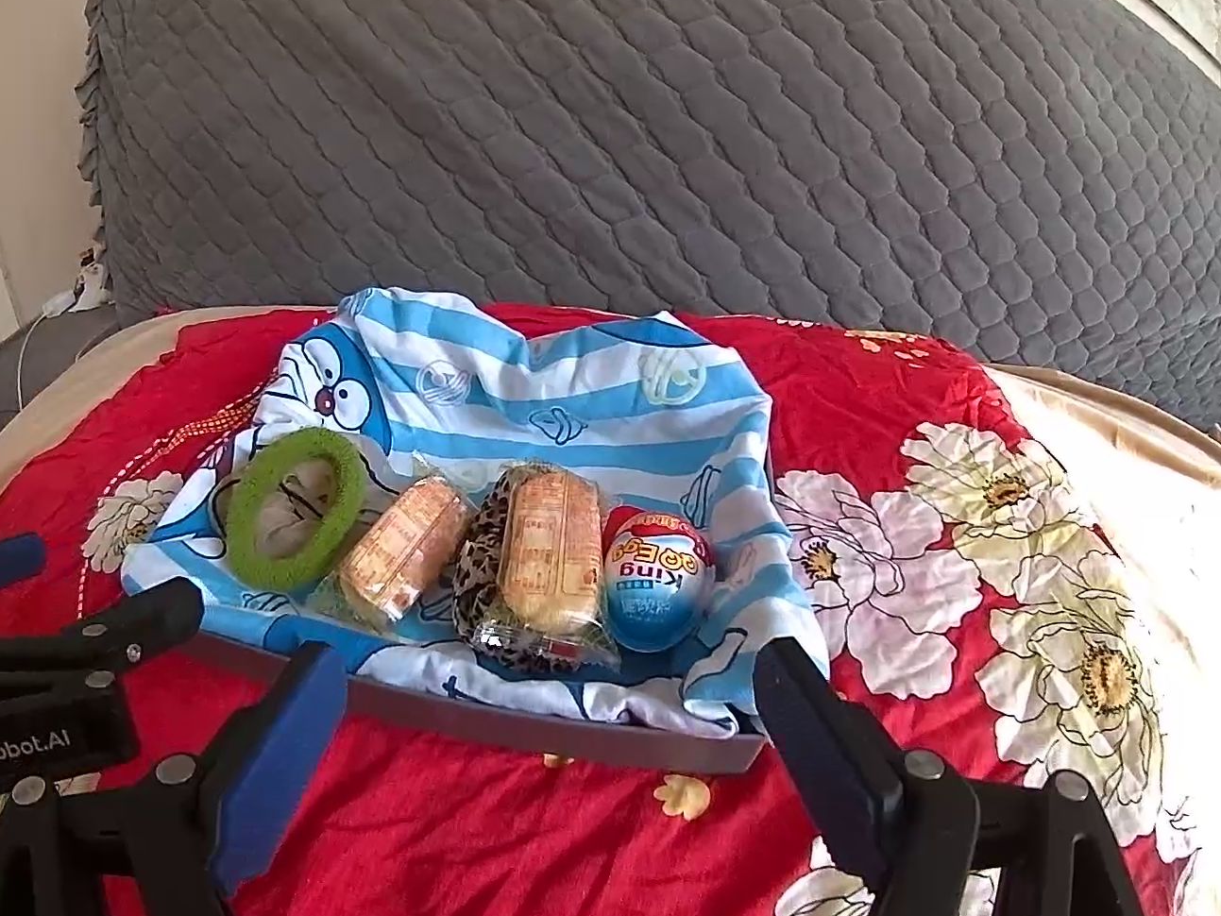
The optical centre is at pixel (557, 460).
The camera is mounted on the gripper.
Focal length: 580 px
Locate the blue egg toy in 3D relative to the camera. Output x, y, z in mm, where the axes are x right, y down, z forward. (41, 39, 229)
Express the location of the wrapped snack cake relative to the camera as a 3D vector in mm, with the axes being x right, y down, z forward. (-69, 29, 262)
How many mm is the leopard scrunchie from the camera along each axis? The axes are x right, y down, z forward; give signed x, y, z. (-28, 37, 242)
